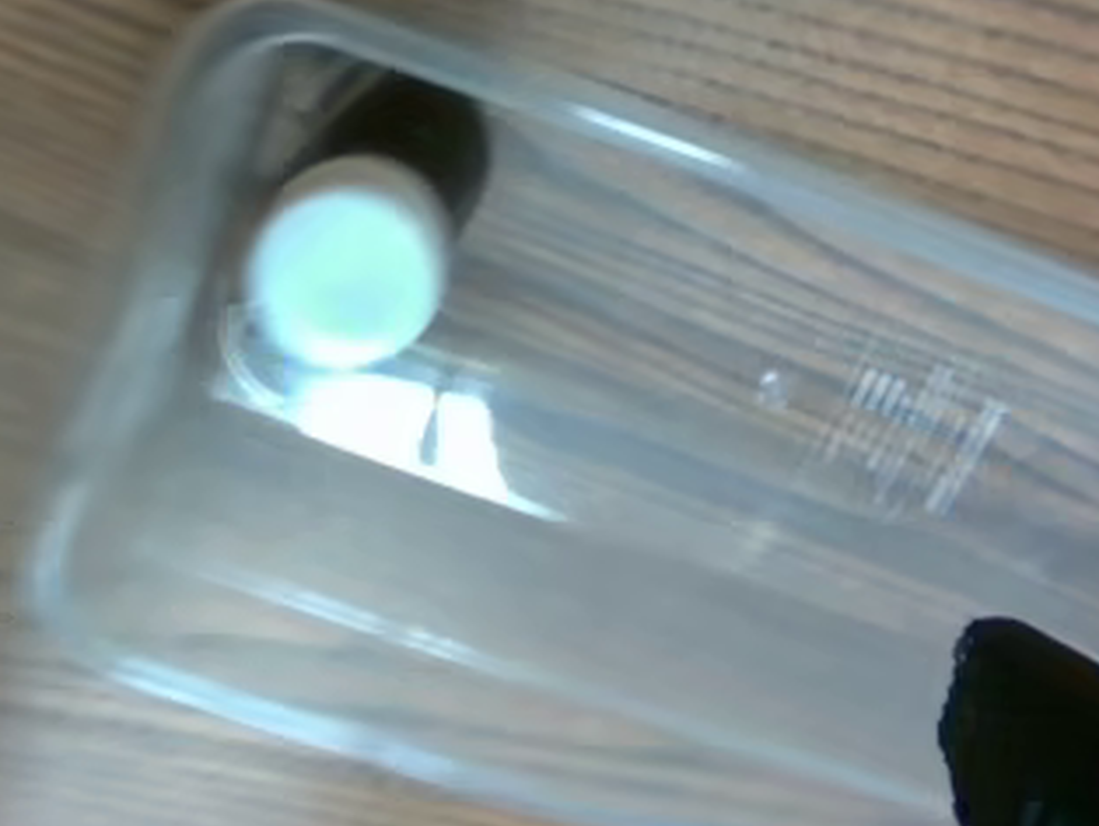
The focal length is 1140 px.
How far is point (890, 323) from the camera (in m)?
0.294
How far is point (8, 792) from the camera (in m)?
0.350
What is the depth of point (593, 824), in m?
0.349
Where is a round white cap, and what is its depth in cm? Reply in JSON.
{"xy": [344, 274], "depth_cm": 17.0}
